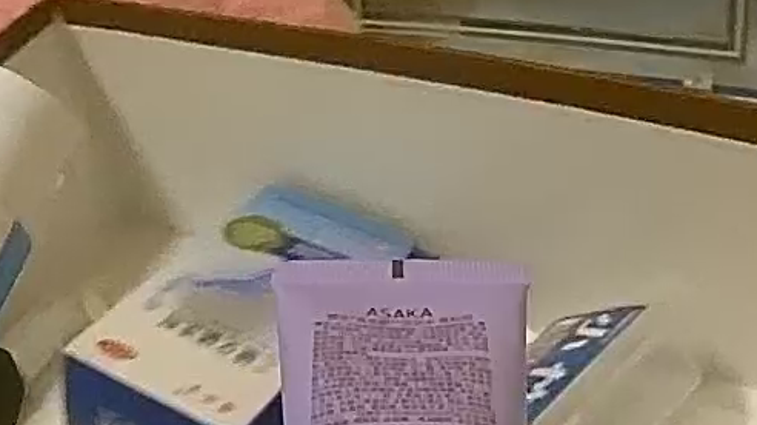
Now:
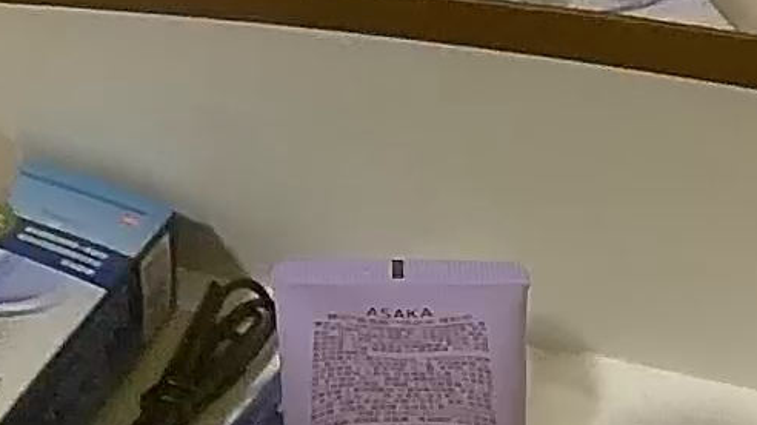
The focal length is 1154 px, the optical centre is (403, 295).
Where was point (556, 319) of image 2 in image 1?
[717, 352]
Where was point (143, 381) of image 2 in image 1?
hidden
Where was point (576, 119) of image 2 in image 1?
[755, 189]
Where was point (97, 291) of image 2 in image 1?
hidden
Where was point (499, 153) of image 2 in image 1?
[693, 212]
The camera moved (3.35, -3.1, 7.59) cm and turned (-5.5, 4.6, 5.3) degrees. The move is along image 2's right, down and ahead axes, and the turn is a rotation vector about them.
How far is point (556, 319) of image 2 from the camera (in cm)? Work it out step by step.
In image 1: (717, 352)
Lens distortion: too large to triangulate
Depth ≈ 30.4 cm
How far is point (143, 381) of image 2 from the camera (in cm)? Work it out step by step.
In image 1: hidden, so can't triangulate
Depth ≈ 31.6 cm
